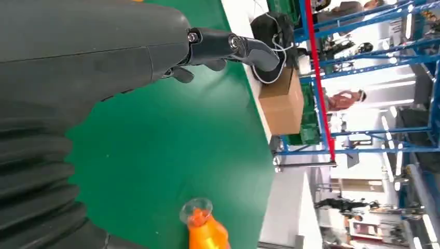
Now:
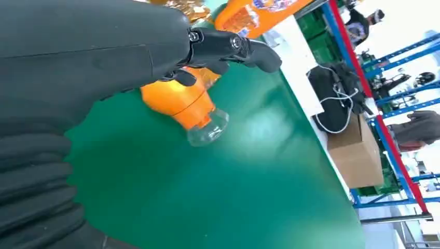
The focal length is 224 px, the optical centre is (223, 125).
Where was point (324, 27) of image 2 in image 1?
out of view
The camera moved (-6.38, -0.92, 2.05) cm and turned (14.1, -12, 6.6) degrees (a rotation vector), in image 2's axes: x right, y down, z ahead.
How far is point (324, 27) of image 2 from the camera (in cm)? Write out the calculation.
Match in image 1: out of view, so can't triangulate
Depth ≈ 212.4 cm
